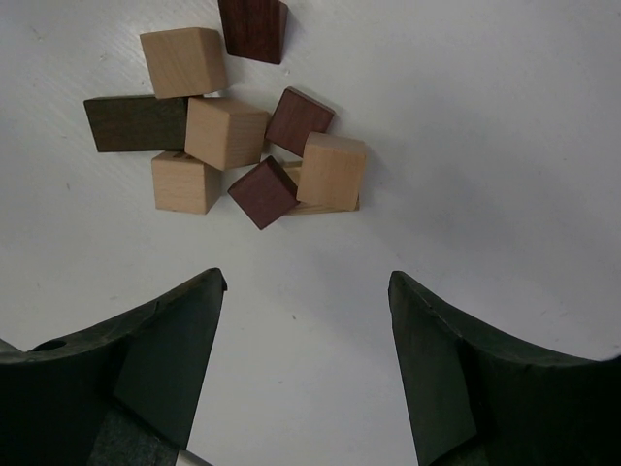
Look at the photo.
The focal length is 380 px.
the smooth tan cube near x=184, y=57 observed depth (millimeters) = 183
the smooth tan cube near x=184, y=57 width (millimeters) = 38
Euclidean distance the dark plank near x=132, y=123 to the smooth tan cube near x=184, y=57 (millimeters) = 56
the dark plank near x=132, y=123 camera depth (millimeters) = 214
